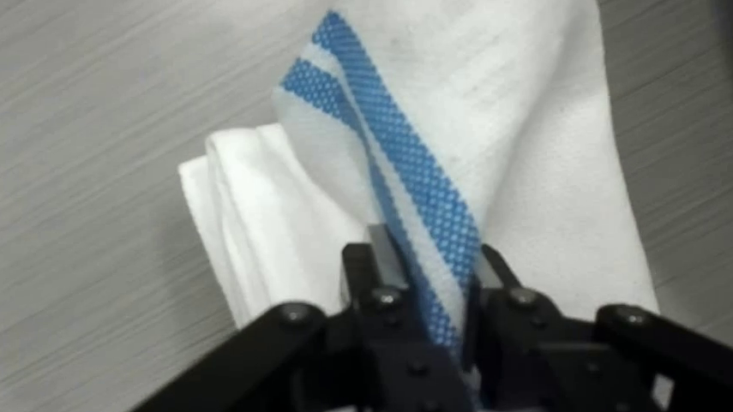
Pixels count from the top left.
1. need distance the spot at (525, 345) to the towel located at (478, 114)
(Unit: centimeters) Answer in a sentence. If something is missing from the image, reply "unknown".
The vector from the spot at (525, 345) to the towel located at (478, 114) has a length of 6.1cm.
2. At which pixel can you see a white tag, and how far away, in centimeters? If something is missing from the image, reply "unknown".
unknown
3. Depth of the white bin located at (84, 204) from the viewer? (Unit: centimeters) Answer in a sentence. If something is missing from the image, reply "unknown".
unknown
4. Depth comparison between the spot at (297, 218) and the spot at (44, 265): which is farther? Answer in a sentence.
Comparing the spot at (297, 218) with the spot at (44, 265), the object at greater depth is the spot at (44, 265).
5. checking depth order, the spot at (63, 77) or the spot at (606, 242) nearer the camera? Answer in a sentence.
When the spot at (63, 77) and the spot at (606, 242) are compared by distance to the camera, the closer is the spot at (606, 242).
